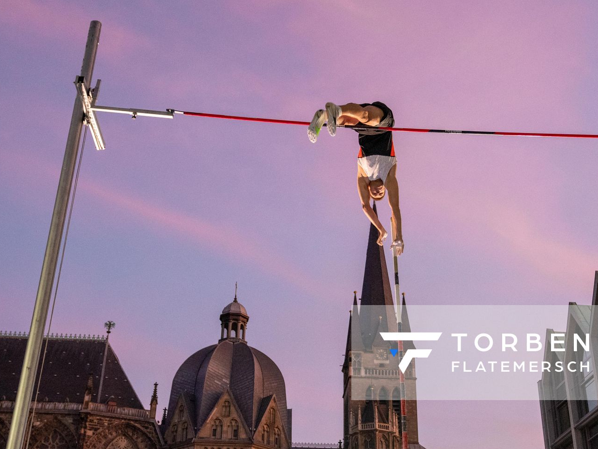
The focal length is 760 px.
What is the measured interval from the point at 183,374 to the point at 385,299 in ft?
73.6

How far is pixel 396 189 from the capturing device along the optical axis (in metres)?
7.57

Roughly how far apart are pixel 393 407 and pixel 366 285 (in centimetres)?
1340

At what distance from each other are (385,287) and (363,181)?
68302 millimetres

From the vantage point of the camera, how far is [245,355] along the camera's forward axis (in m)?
62.1

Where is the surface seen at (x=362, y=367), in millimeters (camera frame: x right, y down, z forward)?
(5776, 13039, 68600)

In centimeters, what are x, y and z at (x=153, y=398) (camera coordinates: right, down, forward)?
(-1050, 1263, 5570)

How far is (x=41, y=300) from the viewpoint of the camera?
8.12m

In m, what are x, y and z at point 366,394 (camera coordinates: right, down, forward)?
(5.99, 15.04, 66.69)

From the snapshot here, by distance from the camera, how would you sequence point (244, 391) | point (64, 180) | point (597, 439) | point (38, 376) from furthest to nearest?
point (244, 391) > point (38, 376) > point (597, 439) > point (64, 180)

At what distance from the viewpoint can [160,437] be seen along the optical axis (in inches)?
2150

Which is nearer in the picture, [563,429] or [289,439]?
[563,429]

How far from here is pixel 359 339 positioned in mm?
70377

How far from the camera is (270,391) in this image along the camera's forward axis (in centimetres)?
6017

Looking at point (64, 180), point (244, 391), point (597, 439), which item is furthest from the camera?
point (244, 391)

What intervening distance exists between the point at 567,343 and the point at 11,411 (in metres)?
38.8

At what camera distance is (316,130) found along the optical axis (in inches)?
280

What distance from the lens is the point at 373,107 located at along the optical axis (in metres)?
7.37

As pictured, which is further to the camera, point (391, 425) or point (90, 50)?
point (391, 425)

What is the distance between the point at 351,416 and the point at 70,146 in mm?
60793

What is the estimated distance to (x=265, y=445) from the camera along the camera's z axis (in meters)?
55.9

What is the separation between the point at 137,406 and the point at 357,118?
52.7 meters
